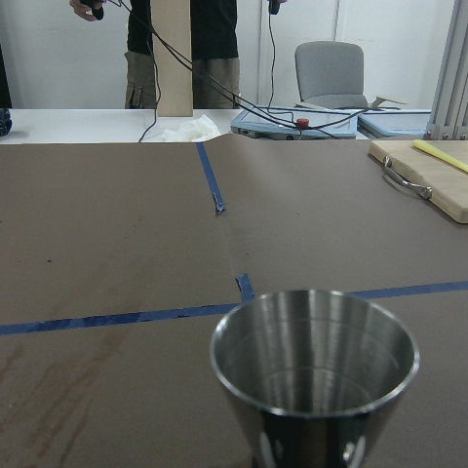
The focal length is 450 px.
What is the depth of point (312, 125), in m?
1.082
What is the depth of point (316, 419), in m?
0.159
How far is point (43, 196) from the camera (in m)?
0.461
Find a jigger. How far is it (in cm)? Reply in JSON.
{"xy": [314, 366], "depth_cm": 22.0}
